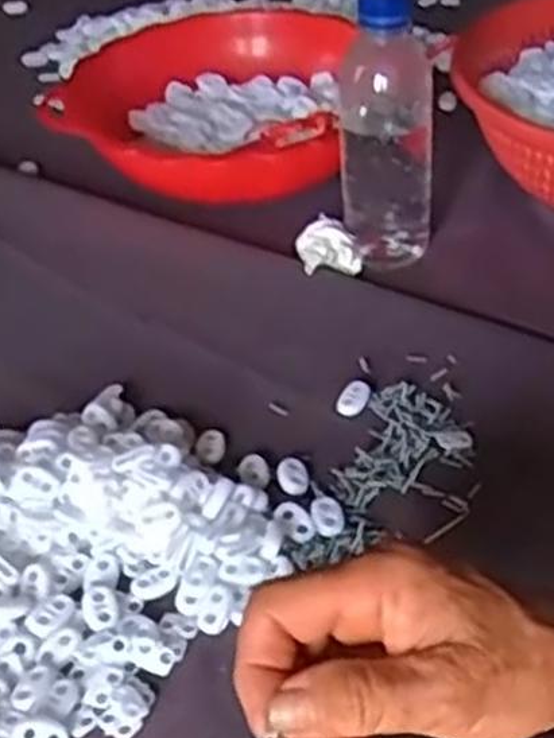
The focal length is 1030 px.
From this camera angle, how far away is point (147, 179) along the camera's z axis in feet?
2.464

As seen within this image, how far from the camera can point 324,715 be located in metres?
0.298

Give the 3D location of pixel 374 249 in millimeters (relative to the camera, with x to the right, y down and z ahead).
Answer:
(68, -81, 712)

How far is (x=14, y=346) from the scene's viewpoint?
0.662 m

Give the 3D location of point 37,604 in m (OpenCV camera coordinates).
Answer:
(-0.108, 0.108, 0.485)

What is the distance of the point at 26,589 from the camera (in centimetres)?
49.2

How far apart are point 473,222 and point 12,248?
0.312m

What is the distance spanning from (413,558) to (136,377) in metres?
0.339

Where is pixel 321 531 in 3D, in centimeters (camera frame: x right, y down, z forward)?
(2.2, 7.9, 50.1)

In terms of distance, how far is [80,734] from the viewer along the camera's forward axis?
43.7cm

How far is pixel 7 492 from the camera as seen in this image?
1.703 ft

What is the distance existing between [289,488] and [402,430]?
71 millimetres

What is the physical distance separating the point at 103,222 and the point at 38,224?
44 mm

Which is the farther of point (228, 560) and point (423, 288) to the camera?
point (423, 288)

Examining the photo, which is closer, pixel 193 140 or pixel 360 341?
pixel 360 341

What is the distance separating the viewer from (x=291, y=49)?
0.853 meters

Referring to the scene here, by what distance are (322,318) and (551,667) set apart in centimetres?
36.3

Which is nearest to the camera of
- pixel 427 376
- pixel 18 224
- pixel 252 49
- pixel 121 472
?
pixel 121 472

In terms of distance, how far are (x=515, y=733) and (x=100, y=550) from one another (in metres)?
0.258

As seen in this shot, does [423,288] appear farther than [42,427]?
Yes

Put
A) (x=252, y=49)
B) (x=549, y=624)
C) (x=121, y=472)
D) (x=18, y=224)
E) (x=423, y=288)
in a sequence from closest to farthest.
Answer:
(x=549, y=624) → (x=121, y=472) → (x=423, y=288) → (x=18, y=224) → (x=252, y=49)

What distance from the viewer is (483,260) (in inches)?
26.76

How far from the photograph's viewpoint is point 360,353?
0.615 m
